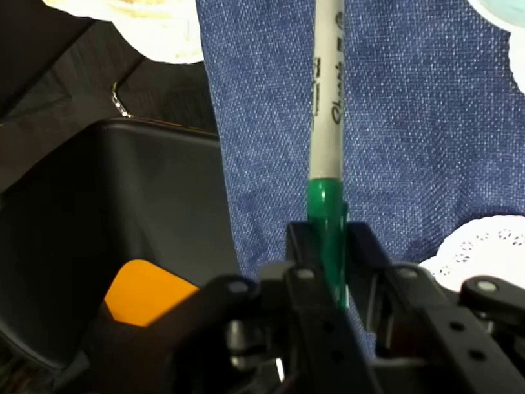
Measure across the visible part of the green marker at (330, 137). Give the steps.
Actual size ≈ 1.1 cm
Endpoints: (310, 137), (342, 137)
Apparent size = 342 - 310 = 32 px
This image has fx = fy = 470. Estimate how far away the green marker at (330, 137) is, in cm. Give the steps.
Depth = focal length × actual size / apparent size = 470 × 1.1 / 32 = 16.2 cm
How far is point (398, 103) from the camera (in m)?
0.404
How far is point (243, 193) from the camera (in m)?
0.528
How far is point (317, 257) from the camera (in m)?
0.140
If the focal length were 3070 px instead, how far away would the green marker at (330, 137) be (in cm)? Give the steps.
Depth = focal length × actual size / apparent size = 3070 × 1.1 / 32 = 105.5 cm
